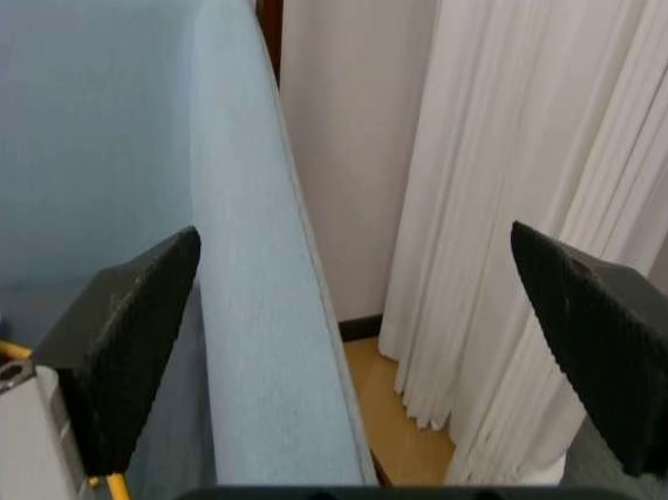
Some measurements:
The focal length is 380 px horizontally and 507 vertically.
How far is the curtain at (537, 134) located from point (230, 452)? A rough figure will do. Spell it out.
Sixty-three centimetres
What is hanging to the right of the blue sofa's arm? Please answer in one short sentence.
Pale curtains hang to the right of the sofa's arm.
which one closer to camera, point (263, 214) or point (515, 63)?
Point (263, 214)
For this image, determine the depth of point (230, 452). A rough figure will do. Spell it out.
Twenty-seven centimetres
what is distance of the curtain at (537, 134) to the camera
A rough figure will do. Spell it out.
Sixty-six centimetres
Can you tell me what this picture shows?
A robot's or hand-held gripper's two dark fingers are open in front of a light blue upholstered sofa, with pale curtains hanging beside it over a wooden floor.
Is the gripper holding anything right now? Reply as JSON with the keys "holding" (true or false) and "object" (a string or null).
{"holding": false, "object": null}
